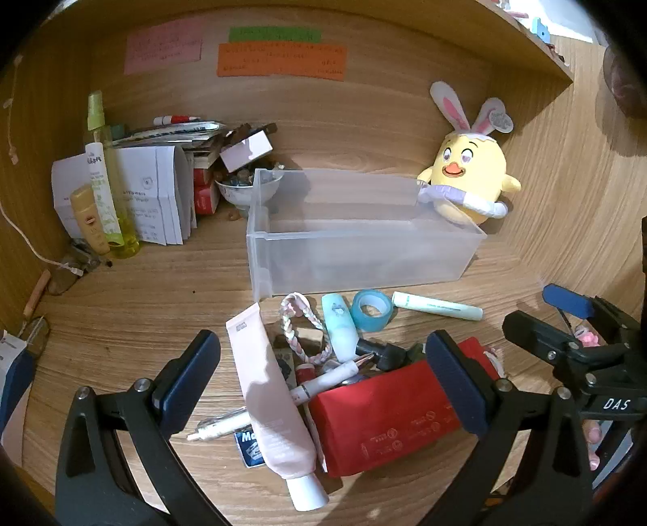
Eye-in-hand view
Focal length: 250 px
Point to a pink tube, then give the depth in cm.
x=271, y=401, 13.3cm
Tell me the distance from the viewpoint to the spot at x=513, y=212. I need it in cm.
36.3cm
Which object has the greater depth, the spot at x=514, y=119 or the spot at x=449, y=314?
the spot at x=514, y=119
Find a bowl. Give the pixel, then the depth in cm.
x=243, y=188, 31.7cm
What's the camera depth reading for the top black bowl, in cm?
I don't see any top black bowl in this image.
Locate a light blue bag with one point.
I can't answer that: there isn't a light blue bag in the photo.
